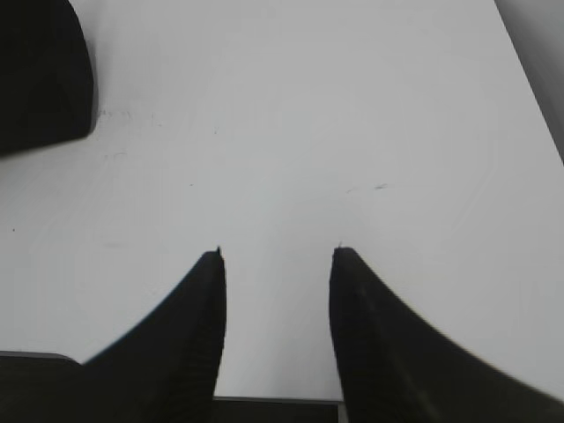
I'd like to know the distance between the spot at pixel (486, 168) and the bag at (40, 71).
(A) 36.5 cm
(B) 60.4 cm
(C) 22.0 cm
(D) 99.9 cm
A
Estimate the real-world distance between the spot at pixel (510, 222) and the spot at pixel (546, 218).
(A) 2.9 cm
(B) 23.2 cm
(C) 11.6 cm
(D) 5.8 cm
A
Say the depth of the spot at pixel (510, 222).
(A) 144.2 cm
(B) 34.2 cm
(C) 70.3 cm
B
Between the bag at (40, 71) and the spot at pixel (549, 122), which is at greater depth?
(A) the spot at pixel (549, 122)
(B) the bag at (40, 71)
A
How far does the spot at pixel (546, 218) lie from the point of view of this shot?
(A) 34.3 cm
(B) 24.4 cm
A
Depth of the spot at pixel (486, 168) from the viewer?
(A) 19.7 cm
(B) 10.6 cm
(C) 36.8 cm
C
